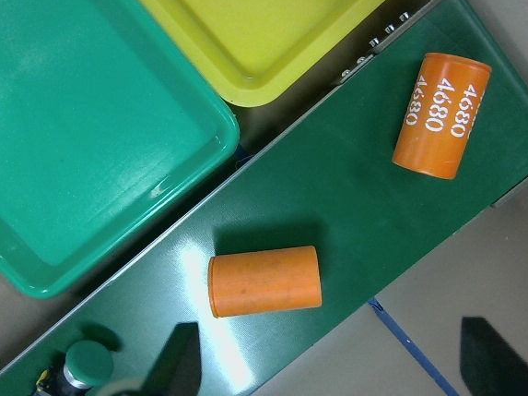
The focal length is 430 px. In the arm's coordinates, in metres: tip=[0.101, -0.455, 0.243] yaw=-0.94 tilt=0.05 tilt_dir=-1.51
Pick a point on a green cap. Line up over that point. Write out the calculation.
Green cap: at (88, 361)
Going straight down, the gripper lands at: (302, 217)
Error right in the image: about -0.174 m
Error up in the image: about -0.109 m
Image right, in the arm's axes = (cos(yaw), sin(yaw)) = (cos(-0.94), sin(-0.94)) = (0.590, -0.808)
Image up, in the arm's axes = (-sin(yaw), cos(yaw)) = (0.808, 0.590)
Move = error right * image right + error up * image up = -0.174 * (0.590, -0.808) + (-0.109) * (0.808, 0.590) = (-0.191, 0.076) m
New position = tip + move = (0.101, -0.455) + (-0.191, 0.076) = (-0.090, -0.379) m
Length of the move = sqrt((-0.191)^2 + 0.076^2) = 0.206 m
Lined up to begin with (within 0.02 m)? 0.206 >= 0.02, so no
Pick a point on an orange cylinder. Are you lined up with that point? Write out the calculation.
Orange cylinder: at (451, 86)
Going straight down, the gripper lands at: (302, 217)
Error right in the image: about 0.102 m
Error up in the image: about 0.096 m
Image right, in the arm's axes = (cos(yaw), sin(yaw)) = (cos(-0.94), sin(-0.94)) = (0.590, -0.808)
Image up, in the arm's axes = (-sin(yaw), cos(yaw)) = (0.808, 0.590)
Move = error right * image right + error up * image up = 0.102 * (0.590, -0.808) + 0.096 * (0.808, 0.590) = (0.138, -0.026) m
New position = tip + move = (0.101, -0.455) + (0.138, -0.026) = (0.239, -0.481) m
Length of the move = sqrt(0.138^2 + (-0.026)^2) = 0.140 m
Lined up (within 0.02 m)? 0.140 >= 0.02, so no
